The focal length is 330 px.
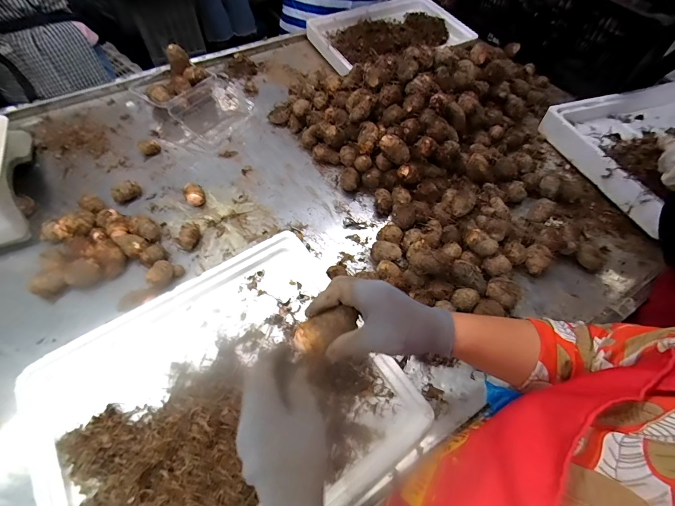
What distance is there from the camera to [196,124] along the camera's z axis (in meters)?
0.815

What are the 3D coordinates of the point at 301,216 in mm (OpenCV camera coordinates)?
(-72, -74, 660)

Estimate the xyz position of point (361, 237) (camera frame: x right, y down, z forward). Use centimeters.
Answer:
(4.7, -3.1, 63.7)

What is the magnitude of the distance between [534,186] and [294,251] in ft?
1.636

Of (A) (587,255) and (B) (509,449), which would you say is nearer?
(B) (509,449)

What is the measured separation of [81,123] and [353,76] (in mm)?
645

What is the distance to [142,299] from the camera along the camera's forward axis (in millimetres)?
528

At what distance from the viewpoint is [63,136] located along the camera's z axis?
0.746m

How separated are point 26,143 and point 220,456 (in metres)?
0.762

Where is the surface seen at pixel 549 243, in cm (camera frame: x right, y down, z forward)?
(37.9, -1.7, 58.3)

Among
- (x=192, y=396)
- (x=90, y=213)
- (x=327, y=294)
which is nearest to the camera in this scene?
(x=327, y=294)

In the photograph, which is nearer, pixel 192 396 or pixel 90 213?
pixel 192 396

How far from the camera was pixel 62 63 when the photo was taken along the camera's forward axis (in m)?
0.813

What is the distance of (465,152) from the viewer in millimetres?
688

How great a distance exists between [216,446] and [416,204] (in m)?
0.499

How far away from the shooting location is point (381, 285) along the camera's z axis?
13.80 inches

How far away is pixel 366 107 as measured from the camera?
26.04 inches

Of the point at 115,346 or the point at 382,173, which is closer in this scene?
the point at 115,346

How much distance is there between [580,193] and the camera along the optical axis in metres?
0.667

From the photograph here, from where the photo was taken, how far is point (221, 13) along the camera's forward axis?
6.171 ft

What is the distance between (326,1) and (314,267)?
2.797 feet

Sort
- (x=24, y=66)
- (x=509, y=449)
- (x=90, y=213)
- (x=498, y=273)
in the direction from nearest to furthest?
(x=509, y=449)
(x=498, y=273)
(x=90, y=213)
(x=24, y=66)

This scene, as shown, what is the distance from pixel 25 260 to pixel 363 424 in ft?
2.076
